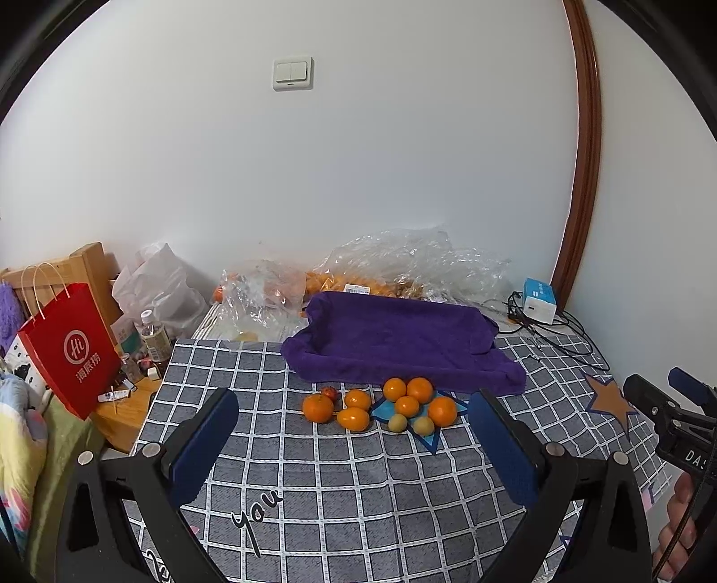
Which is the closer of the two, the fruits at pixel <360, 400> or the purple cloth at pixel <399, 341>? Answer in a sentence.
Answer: Of the purple cloth at pixel <399, 341> and the fruits at pixel <360, 400>, the one nearer the lens is the fruits.
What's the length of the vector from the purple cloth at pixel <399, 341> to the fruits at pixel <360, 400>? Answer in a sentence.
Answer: A straight line from the purple cloth at pixel <399, 341> to the fruits at pixel <360, 400> would be 17.3 cm long.
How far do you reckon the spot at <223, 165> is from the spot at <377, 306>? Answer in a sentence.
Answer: The actual distance between the spot at <223, 165> and the spot at <377, 306> is close to 49.6 cm.
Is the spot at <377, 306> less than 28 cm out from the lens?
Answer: No
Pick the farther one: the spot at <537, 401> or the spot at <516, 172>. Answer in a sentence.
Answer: From the camera's viewpoint, the farther of the spot at <537, 401> and the spot at <516, 172> is the spot at <516, 172>.
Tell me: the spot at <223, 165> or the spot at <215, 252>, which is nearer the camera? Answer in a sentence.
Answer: Between the spot at <215, 252> and the spot at <223, 165>, the nearer to the camera turns out to be the spot at <223, 165>.
